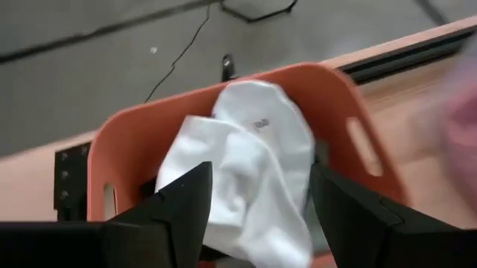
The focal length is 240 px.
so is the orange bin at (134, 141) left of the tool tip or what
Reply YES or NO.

YES

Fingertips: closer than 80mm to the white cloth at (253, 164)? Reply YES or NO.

YES

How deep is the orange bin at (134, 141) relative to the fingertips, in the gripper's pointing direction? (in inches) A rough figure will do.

~3in

